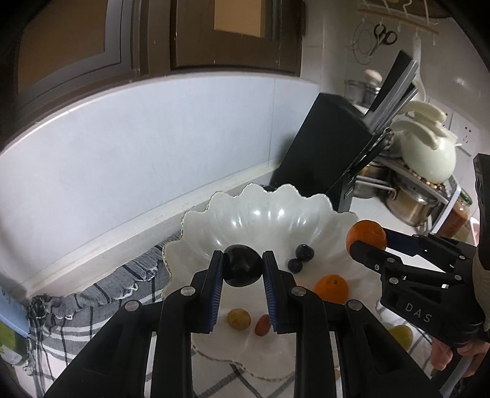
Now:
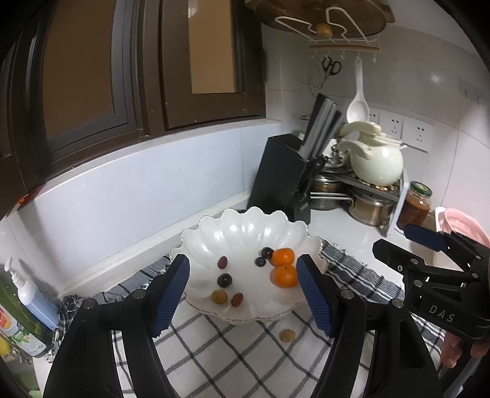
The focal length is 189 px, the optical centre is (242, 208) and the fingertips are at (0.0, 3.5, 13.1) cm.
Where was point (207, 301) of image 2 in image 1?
[221, 325]
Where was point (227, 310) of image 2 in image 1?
[248, 344]
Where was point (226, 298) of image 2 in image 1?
[249, 324]
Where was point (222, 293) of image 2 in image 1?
[244, 315]
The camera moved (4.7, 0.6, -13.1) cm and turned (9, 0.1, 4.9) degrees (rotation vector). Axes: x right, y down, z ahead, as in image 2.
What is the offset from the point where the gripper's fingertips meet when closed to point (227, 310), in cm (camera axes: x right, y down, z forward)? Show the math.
Same point in image 1: (248, 344)
Lens distortion: too large to triangulate
Depth by eye ≈ 28.1 cm
Right of the camera ≈ -2.6 cm
Down from the camera ≈ 17.2 cm
From the fingertips = (right, down, depth) − fingertips = (-2.6, 17.2, 28.1) − (0.0, 3.5, 13.1) = (-2.6, 13.7, 15.0) cm
Between the fingers? no
